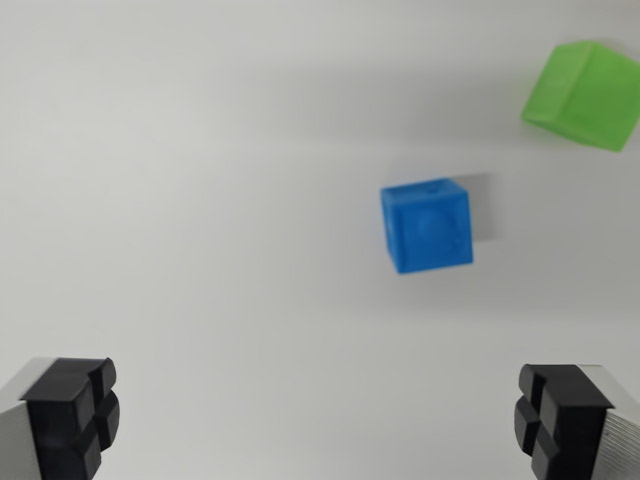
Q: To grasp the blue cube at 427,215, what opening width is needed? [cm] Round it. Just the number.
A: 6
